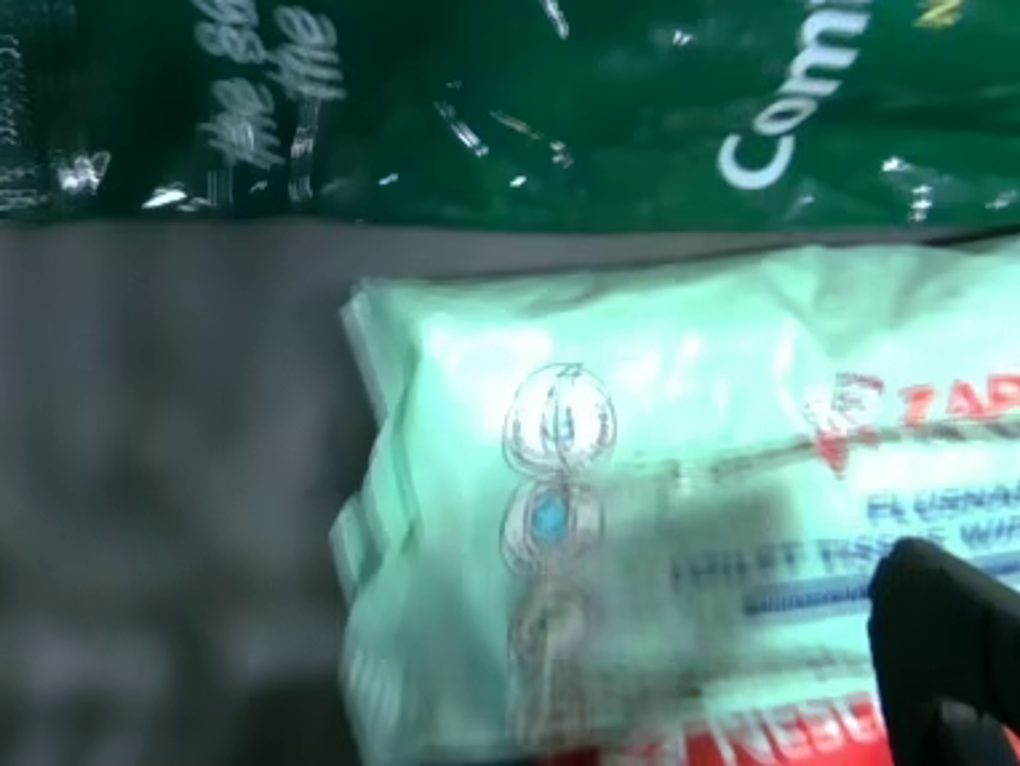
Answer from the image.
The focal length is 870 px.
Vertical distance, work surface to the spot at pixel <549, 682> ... 26 millimetres
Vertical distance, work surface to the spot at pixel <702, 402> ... 18 millimetres
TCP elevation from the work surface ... 38 millimetres
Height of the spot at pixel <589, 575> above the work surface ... 22 millimetres
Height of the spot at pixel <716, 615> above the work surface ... 26 millimetres
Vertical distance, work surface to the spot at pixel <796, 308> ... 15 millimetres
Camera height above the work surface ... 113 millimetres
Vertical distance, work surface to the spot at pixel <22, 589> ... 0 millimetres
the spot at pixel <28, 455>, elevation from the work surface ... 0 millimetres
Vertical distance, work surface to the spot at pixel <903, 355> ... 19 millimetres
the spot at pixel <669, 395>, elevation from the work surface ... 18 millimetres
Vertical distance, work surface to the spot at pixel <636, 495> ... 20 millimetres
